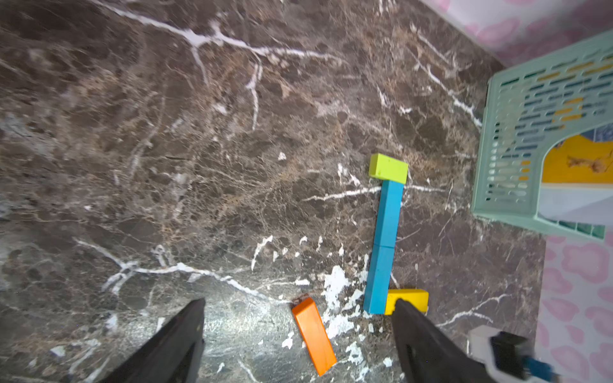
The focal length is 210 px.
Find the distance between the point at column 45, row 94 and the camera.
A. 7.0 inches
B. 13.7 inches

A

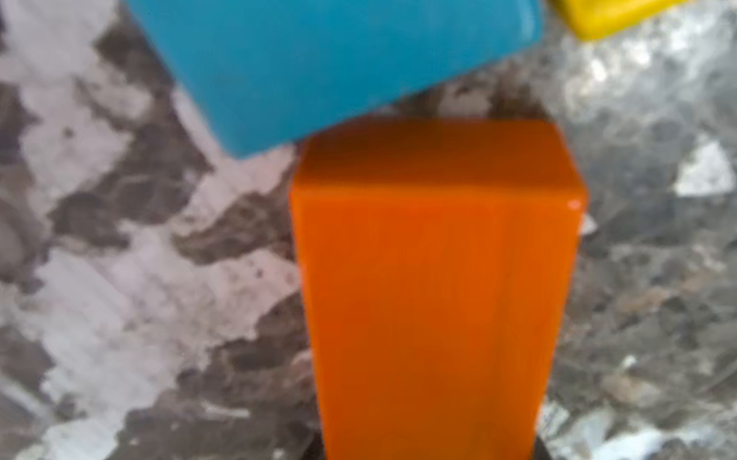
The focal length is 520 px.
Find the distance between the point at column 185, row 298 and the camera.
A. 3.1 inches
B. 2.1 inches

A

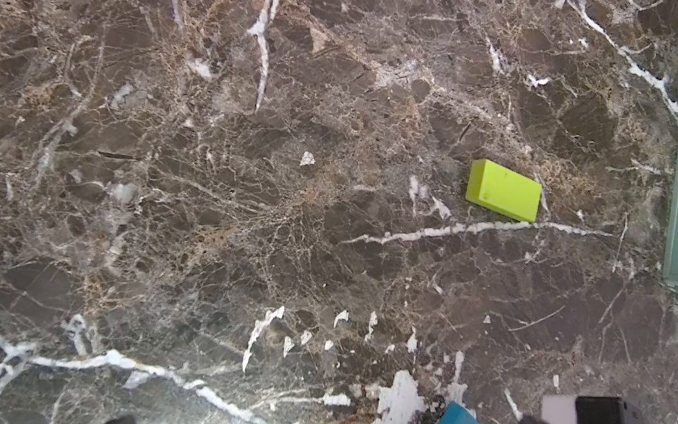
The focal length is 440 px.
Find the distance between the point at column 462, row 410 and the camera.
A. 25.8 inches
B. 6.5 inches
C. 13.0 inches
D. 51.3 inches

C

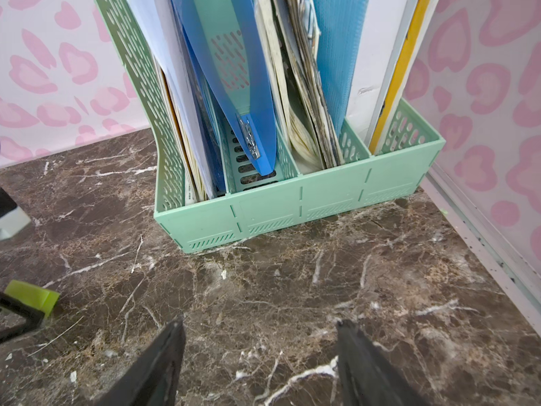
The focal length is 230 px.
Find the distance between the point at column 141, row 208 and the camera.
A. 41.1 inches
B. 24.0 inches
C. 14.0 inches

C

